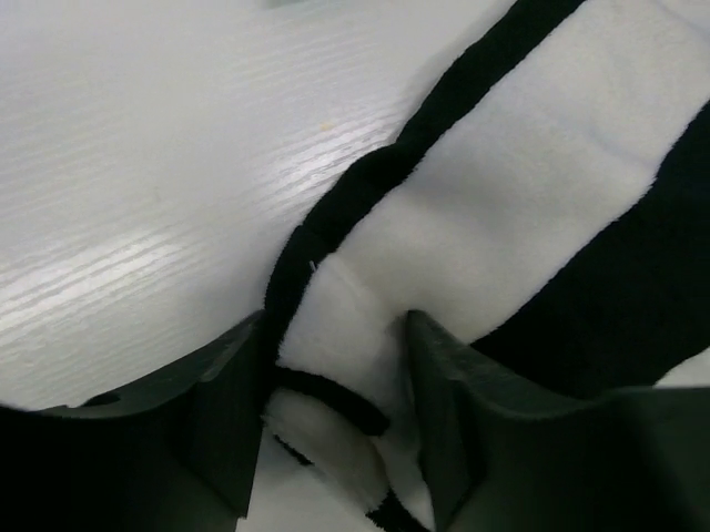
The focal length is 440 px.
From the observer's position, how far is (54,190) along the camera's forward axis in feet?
0.47

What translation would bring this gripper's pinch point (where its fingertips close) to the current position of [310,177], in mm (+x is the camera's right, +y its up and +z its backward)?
(-12, 51, -10)

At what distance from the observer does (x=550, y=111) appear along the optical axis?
143 mm

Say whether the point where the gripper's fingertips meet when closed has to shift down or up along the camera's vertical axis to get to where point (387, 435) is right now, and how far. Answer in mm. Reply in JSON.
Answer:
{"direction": "down", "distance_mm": 34}

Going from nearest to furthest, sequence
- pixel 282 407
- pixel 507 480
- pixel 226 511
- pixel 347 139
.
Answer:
pixel 507 480
pixel 226 511
pixel 282 407
pixel 347 139

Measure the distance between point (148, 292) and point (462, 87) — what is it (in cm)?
12.8

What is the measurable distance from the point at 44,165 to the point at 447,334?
0.456ft

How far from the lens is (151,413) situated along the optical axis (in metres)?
0.07

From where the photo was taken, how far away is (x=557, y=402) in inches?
2.82

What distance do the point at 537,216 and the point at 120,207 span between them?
139mm

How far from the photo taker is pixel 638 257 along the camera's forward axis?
149 millimetres

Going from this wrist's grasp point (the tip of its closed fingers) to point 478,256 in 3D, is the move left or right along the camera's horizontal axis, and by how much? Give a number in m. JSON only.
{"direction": "right", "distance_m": 0.044}

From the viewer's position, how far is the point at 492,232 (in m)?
0.14

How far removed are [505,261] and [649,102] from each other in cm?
8.9

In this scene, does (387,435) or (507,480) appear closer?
(507,480)

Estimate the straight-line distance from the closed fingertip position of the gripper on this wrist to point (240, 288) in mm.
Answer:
38

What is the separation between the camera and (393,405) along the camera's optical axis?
132mm

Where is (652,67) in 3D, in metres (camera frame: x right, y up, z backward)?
(0.111, 0.078, -0.162)

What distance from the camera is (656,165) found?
158mm

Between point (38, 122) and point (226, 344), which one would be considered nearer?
point (226, 344)

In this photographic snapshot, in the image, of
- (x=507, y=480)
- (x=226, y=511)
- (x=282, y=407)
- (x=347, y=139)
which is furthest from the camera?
(x=347, y=139)

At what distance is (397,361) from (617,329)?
0.251 ft

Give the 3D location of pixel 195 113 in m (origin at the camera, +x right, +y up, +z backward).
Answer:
(-0.057, 0.056, -0.151)

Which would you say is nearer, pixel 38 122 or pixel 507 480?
pixel 507 480

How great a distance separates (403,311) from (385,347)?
12 mm

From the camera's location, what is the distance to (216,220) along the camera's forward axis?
0.504 feet

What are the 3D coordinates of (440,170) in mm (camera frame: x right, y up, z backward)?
(26, 32, -136)
